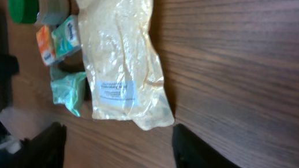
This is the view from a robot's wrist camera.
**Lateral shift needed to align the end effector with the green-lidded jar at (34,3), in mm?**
140 mm left

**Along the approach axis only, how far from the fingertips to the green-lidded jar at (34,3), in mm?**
232 mm

